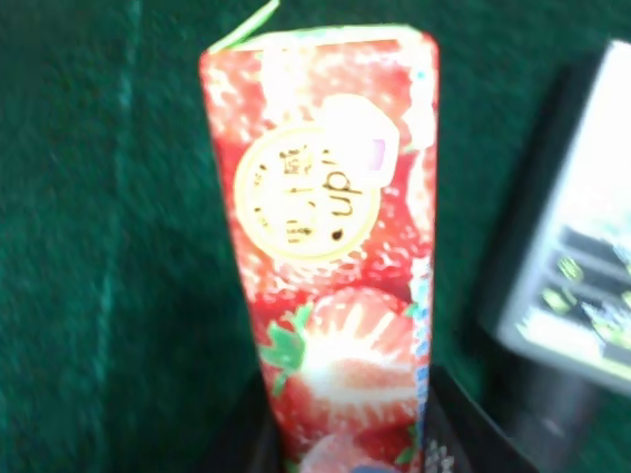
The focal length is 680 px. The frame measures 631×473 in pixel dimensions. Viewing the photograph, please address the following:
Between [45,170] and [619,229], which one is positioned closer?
[619,229]

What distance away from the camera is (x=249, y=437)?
0.084 m

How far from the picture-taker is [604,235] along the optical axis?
21.2cm

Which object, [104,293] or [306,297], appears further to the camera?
[104,293]

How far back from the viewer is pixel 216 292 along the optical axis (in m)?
0.249

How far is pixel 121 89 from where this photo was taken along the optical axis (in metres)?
0.239

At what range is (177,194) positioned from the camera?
0.244m

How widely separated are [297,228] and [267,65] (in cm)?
1.9

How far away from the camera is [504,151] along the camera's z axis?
24.4cm

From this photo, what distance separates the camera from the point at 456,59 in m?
0.240

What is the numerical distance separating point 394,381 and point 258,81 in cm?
4.2

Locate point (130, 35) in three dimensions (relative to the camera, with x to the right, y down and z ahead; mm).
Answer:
(-63, -69, 236)

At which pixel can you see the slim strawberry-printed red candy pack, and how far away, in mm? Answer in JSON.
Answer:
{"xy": [337, 307], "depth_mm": 83}

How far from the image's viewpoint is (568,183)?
8.39 inches

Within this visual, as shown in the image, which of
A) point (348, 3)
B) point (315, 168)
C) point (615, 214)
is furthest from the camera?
point (348, 3)

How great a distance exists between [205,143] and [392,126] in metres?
0.176

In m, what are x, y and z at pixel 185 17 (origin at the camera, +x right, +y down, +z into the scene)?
(-0.045, -0.075, 0.236)
